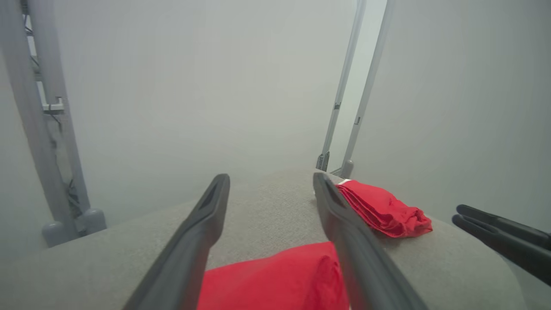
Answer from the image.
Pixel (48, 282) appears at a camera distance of 8 in.
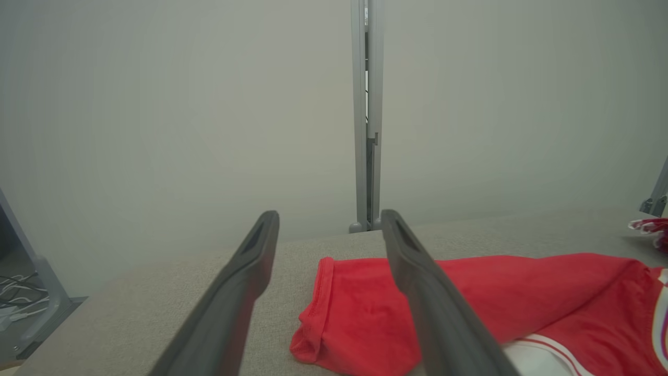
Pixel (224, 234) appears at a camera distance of 29 in.
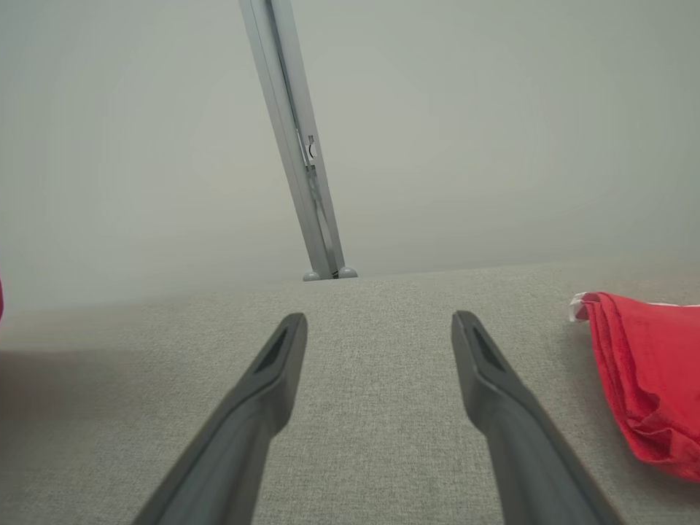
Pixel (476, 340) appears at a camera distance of 3 in.
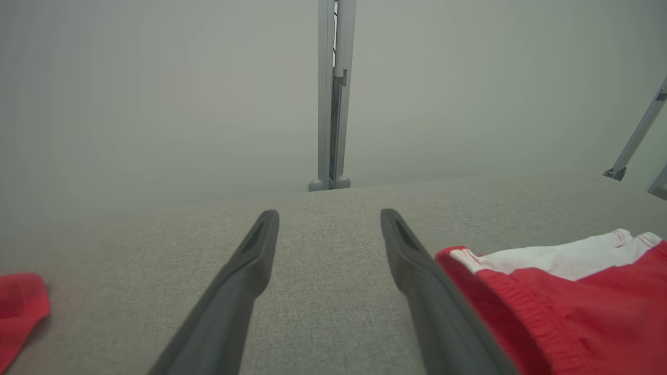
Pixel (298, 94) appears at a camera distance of 22 in.
